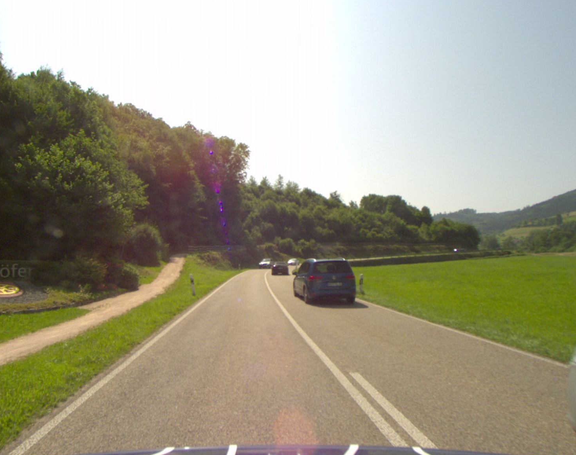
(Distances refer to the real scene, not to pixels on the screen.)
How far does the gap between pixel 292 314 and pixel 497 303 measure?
36.3ft

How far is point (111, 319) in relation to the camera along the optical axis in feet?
34.8

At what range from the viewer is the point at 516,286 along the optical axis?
2564cm

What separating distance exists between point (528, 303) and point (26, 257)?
27.4 m

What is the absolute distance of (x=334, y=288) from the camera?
1112 centimetres

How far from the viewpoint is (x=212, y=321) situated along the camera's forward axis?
9817mm

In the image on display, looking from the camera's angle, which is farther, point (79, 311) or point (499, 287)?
point (499, 287)

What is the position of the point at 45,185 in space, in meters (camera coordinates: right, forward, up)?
(-12.80, 17.33, 2.26)

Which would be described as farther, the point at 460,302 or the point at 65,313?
the point at 460,302

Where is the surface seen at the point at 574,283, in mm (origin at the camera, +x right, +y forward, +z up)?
(17333, 25030, -3652)

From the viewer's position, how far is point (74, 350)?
21.0 feet

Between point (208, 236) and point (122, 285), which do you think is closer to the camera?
point (122, 285)

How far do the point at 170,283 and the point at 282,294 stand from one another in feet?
29.5

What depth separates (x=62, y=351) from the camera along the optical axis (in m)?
6.22

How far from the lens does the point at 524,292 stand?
2193 centimetres

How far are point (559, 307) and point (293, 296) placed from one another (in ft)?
34.0

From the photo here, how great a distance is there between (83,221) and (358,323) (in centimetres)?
1705

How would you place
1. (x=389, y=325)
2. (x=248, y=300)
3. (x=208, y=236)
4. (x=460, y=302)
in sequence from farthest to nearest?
(x=208, y=236) > (x=460, y=302) > (x=248, y=300) > (x=389, y=325)

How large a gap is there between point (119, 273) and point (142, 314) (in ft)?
29.2

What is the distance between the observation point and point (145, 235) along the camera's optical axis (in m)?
32.8

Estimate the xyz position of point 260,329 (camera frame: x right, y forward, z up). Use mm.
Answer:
(-748, 8781, -2545)

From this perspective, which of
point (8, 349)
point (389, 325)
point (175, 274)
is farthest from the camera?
point (175, 274)

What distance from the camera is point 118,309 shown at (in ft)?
42.6
